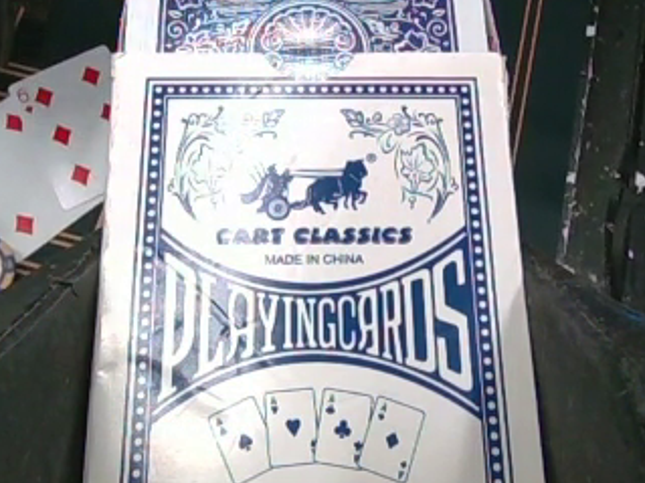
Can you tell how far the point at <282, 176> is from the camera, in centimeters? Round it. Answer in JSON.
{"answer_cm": 13}

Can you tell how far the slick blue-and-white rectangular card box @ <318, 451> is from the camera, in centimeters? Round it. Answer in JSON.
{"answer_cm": 12}

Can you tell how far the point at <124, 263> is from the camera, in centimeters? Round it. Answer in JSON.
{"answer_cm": 12}

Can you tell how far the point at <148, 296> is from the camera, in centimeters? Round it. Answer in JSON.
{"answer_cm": 12}

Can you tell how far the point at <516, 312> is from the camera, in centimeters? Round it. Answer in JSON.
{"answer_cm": 12}

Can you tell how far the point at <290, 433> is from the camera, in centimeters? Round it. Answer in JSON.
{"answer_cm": 12}

